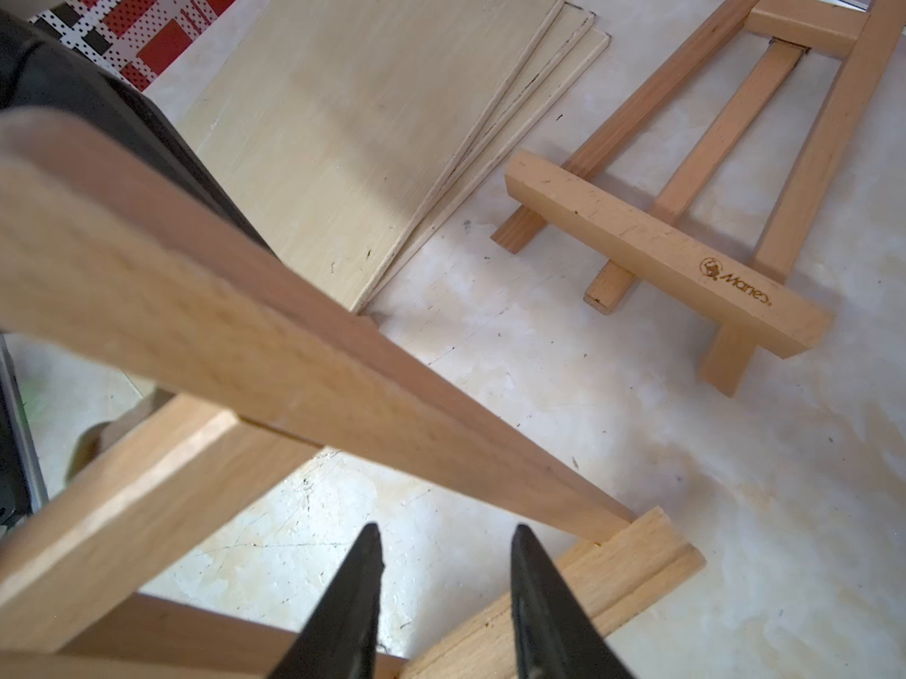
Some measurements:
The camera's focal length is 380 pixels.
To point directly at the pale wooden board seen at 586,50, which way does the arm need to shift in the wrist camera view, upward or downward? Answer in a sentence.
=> In the camera picture, the vertical way to aim at the pale wooden board seen at 586,50 is up.
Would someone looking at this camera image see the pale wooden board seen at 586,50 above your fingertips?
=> Yes.
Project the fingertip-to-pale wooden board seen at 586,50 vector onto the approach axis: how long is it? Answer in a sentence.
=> The pale wooden board seen at 586,50 lies ahead of the gripper tips, along the gripper axis, by 31.7 centimeters.
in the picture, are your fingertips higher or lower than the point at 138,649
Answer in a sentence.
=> The fingertips are higher in the picture.
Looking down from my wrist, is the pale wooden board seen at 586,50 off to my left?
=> No.
